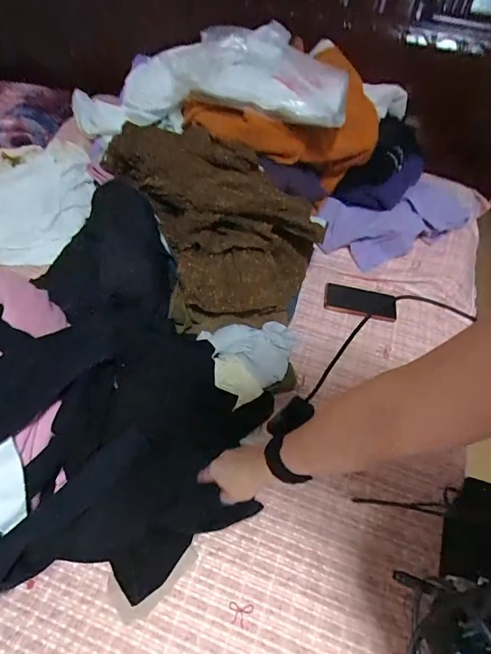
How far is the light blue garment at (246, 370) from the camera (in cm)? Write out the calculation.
Opposite edges: (213, 372), (295, 340)
Physical span parallel to the image plane ≈ 16.4 cm
Span in pixels = √((295 − 213)² + (372 − 340)²) = 88 px
Focal length ≈ 390 px
Distance = focal length × physical span / span in pixels = 390 × 16.4 / 88 = 72.7 cm
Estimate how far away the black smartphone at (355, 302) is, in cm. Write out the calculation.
Opposite edges: (324, 295), (396, 309)
Physical span parallel to the image plane ≈ 16.8 cm
Span in pixels = √((396 − 324)² + (309 − 295)²) = 73 px
Distance = focal length × physical span / span in pixels = 390 × 16.8 / 73 = 89.8 cm
